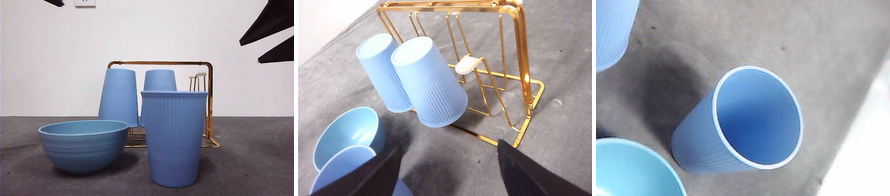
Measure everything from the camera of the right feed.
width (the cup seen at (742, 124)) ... 0.108 meters
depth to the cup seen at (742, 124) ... 0.393 meters
